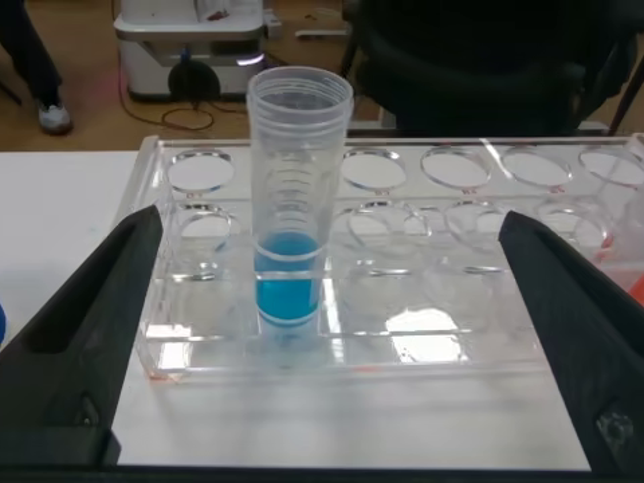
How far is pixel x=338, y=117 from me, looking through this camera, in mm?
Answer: 124 millimeters
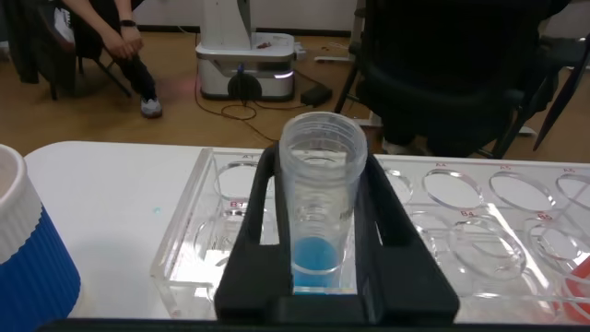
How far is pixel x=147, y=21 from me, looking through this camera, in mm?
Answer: 2801 millimeters
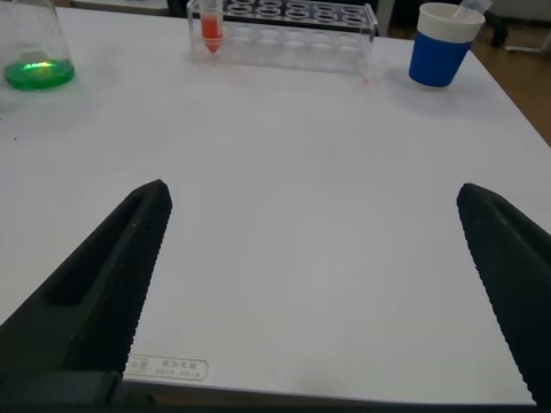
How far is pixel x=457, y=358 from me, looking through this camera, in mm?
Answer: 229 millimeters
